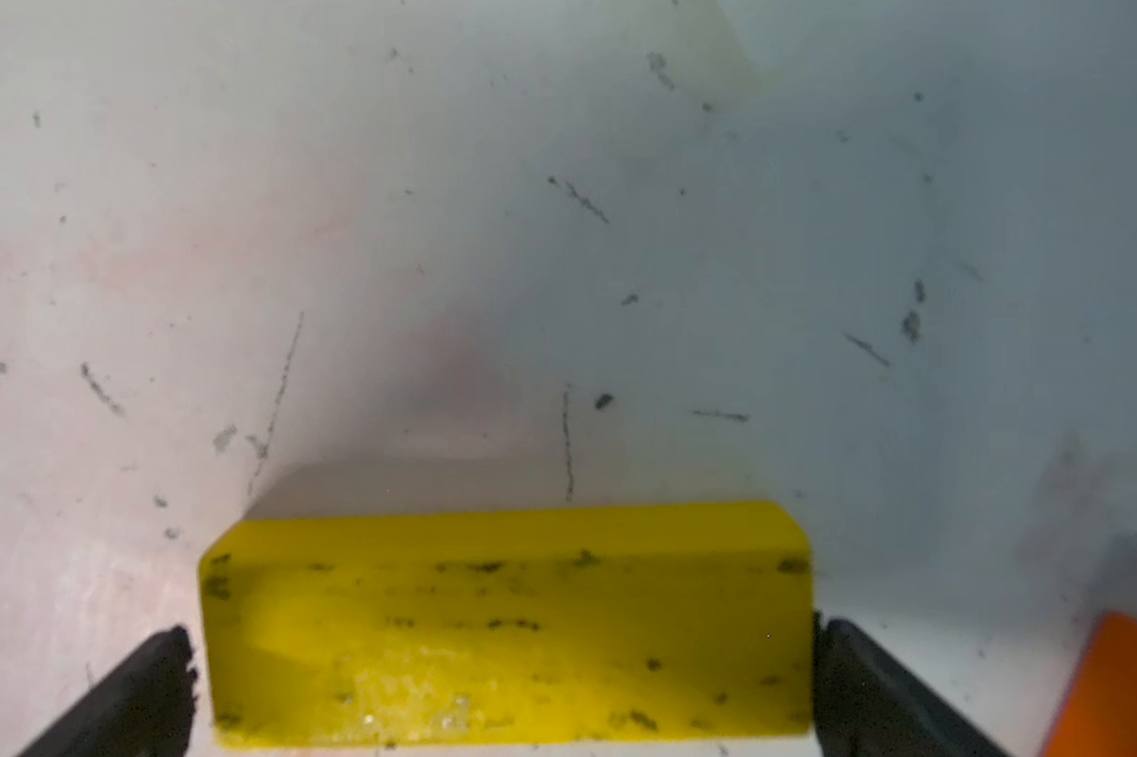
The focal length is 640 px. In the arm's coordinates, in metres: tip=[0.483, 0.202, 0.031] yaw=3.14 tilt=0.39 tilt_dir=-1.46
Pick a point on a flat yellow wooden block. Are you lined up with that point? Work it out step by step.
Flat yellow wooden block: at (499, 586)
Going straight down, the gripper lands at: (487, 654)
Offset right in the picture ≈ 0.002 m
Offset up in the picture ≈ 0.012 m
Picture right, in the arm's axes = (cos(yaw), sin(yaw)) = (cos(3.14), sin(3.14)) = (-1.000, 0.002)
Picture up, in the arm's axes = (-sin(yaw), cos(yaw)) = (-0.002, -1.000)
Move = offset right · picture right + offset up · picture up = 0.002 · (-1.000, 0.002) + 0.012 · (-0.002, -1.000) = (-0.002, -0.012) m
Goal = tip + move = (0.483, 0.202) + (-0.002, -0.012) = (0.481, 0.190) m
Distance to move = √((-0.002)² + (-0.012)²) = 0.012 m
Lined up (within 0.02 m)? 0.012 < 0.02, so yes
